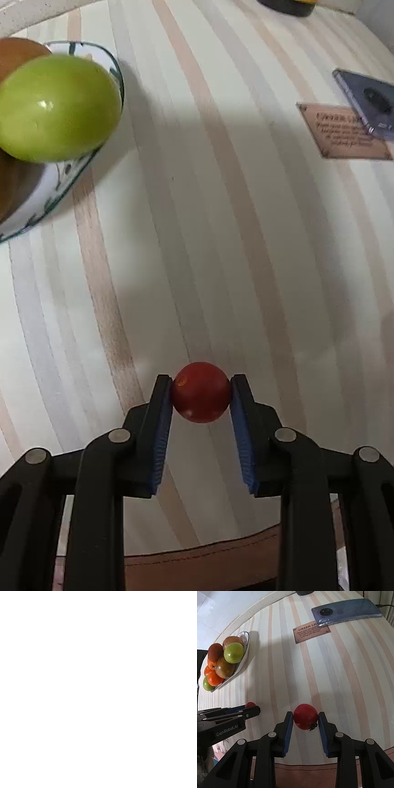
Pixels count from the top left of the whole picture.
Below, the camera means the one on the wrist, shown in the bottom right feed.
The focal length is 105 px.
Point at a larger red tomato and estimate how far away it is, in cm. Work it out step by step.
Pixel: (305, 716)
Edges: (303, 730), (306, 703)
Apparent size = √((306 - 303)² + (730 - 703)²) = 27 px
Physical size ≈ 3.3 cm
Distance from the camera = focal length × physical size / apparent size = 105 × 3.3 / 27 = 12.8 cm
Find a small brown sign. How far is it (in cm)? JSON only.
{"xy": [310, 631], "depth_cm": 19.2}
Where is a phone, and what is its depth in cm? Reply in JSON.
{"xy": [346, 612], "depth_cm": 16.6}
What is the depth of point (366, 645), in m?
0.150
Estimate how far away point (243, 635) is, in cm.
25.0
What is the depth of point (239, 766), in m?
0.040
